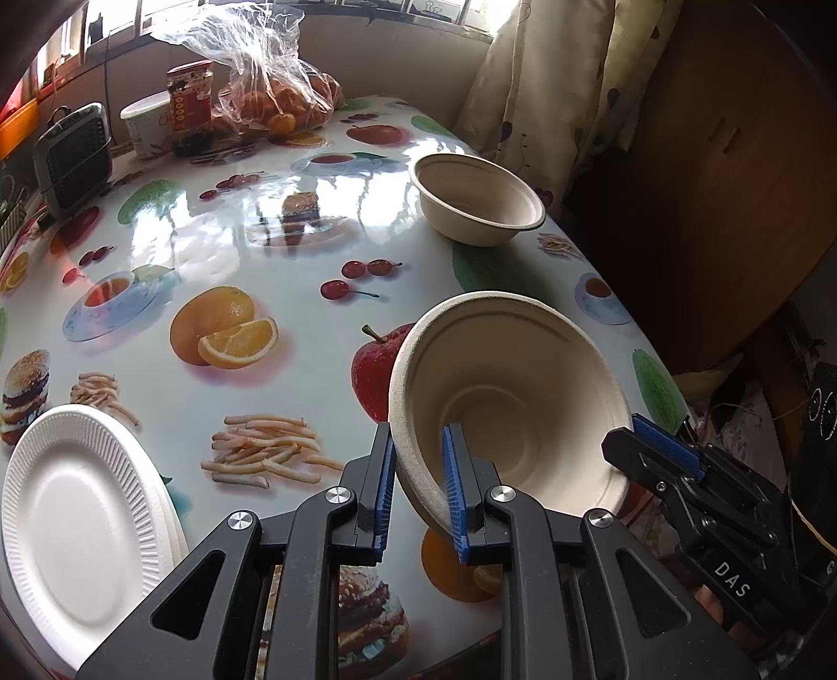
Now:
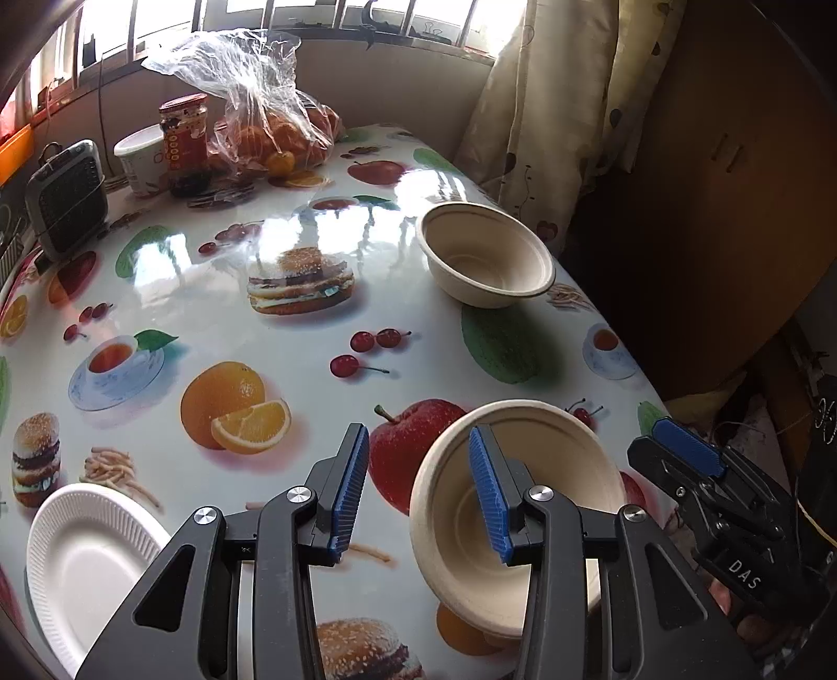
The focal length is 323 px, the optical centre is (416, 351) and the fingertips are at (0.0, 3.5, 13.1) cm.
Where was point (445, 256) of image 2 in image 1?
[437, 195]
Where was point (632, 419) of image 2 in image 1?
[627, 362]
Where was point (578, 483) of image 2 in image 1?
[577, 398]
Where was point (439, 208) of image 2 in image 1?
[432, 156]
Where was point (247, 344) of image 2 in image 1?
[240, 271]
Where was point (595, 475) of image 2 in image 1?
[596, 390]
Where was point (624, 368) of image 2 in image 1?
[617, 315]
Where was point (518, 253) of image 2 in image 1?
[508, 200]
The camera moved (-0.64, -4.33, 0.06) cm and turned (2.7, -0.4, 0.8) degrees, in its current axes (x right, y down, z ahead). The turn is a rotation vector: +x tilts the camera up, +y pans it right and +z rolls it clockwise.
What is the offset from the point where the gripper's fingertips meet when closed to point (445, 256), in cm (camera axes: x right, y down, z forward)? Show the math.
In image 1: (437, 195)
Lens distortion: too large to triangulate
Depth by eye ≈ 30.6 cm
Right of the camera ≈ 2.9 cm
Down from the camera ≈ -9.3 cm
Offset = (right, down, depth) - fingertips = (2.9, -9.3, 30.6) - (0.0, 3.5, 13.1) = (2.9, -12.8, 17.5) cm
Between the fingers? no
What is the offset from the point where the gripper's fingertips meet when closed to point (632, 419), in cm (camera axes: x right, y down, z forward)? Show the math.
In image 1: (627, 362)
Lens distortion: too large to triangulate
Depth by eye ≈ 24.7 cm
Right of the camera ≈ 20.1 cm
Down from the camera ≈ 6.3 cm
Offset = (right, down, depth) - fingertips = (20.1, 6.3, 24.7) - (0.0, 3.5, 13.1) = (20.1, 2.8, 11.6) cm
Between the fingers? no
